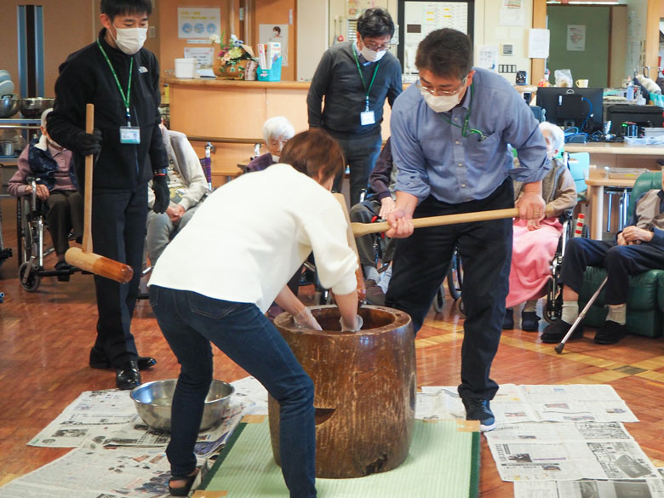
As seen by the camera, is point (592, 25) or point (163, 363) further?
point (592, 25)

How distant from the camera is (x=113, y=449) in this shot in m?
2.63

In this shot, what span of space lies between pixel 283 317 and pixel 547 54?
7352mm

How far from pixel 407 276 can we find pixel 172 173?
2.33 m

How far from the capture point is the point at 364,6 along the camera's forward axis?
905 cm

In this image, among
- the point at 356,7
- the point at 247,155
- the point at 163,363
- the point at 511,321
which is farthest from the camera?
the point at 356,7

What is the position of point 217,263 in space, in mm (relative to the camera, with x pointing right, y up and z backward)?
(-253, -32, -1916)

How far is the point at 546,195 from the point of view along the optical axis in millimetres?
4398

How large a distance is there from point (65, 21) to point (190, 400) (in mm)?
8862

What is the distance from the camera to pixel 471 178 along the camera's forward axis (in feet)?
8.56

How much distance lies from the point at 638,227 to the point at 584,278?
13.6 inches

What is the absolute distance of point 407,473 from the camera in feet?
7.65

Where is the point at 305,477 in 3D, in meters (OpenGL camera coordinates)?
(-0.06, -0.53, -2.01)

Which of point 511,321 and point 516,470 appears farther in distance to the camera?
point 511,321

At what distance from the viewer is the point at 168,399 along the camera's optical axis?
2.97 m

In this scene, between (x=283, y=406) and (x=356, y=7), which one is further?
(x=356, y=7)

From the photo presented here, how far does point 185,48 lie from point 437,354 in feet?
21.2

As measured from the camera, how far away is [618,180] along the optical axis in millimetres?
4805

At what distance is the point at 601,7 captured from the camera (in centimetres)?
1030

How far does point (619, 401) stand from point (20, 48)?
888cm

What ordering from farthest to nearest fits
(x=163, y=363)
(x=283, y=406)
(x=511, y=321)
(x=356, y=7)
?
(x=356, y=7) > (x=511, y=321) > (x=163, y=363) > (x=283, y=406)

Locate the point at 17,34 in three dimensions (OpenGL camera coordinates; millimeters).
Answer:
(-3657, 2494, -10086)

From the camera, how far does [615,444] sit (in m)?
2.62
